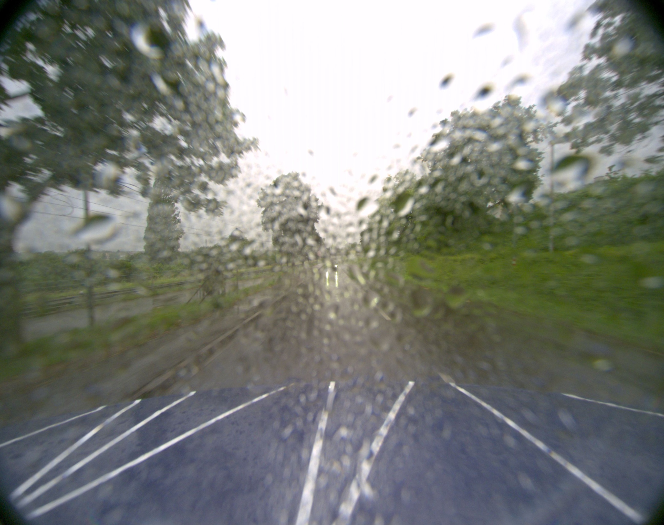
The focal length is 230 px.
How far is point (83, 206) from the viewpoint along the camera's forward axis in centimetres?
695

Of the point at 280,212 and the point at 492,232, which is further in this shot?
the point at 280,212

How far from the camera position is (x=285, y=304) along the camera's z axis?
9.34 metres

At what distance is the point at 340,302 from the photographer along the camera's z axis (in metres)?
9.33

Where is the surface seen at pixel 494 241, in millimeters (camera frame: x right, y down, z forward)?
(13526, -1950, 19589)

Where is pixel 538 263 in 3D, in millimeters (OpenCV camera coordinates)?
(7900, -53, 8994)

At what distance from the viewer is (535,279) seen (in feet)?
24.6

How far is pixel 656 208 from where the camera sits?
10.9 meters

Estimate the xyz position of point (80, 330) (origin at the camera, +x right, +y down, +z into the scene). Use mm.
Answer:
(-7859, 2035, 7254)

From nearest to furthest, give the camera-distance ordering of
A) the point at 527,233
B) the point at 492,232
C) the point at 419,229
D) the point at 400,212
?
the point at 527,233 < the point at 492,232 < the point at 419,229 < the point at 400,212

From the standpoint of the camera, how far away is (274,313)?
25.8 ft

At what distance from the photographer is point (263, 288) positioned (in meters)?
13.0

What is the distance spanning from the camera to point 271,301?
9.45 metres

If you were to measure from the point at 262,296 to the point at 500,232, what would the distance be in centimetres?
2206

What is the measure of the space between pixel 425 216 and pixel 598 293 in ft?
67.4

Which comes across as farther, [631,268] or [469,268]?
[469,268]

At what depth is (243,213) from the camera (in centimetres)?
942

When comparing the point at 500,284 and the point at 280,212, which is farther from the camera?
the point at 280,212

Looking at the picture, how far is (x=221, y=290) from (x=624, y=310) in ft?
39.5

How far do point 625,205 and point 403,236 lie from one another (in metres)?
39.7

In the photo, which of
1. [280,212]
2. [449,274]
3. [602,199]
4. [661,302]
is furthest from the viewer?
[280,212]

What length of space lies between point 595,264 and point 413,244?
31.2 m

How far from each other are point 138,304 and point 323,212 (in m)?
22.4
